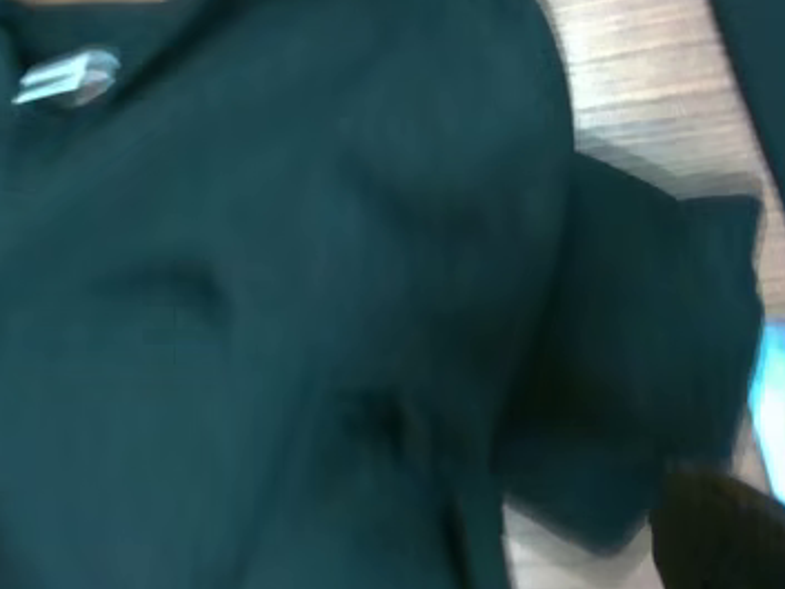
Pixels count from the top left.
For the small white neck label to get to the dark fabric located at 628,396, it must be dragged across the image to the right.
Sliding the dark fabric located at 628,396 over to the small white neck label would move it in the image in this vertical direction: up.
